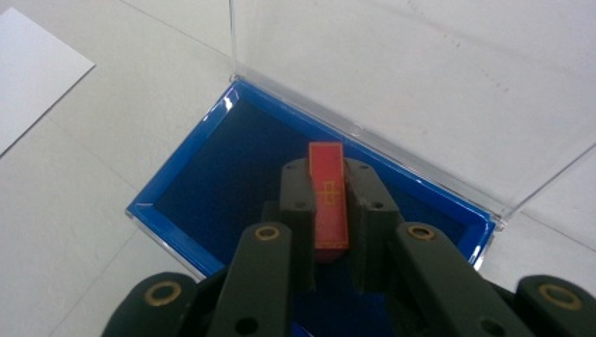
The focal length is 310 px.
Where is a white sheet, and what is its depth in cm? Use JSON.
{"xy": [44, 66], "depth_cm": 20.0}
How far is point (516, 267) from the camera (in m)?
0.12
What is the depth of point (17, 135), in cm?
18.2
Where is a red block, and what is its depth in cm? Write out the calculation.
Position in the image: (325, 152)
Endpoints: (325, 143), (332, 260)
Size in pixels = √((332 - 325)² + (260 - 143)²) = 117 px
Physical size ≈ 3.9 cm
Depth = focal length × physical size / size in pixels = 310 × 3.9 / 117 = 10.3 cm
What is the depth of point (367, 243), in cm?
7.6
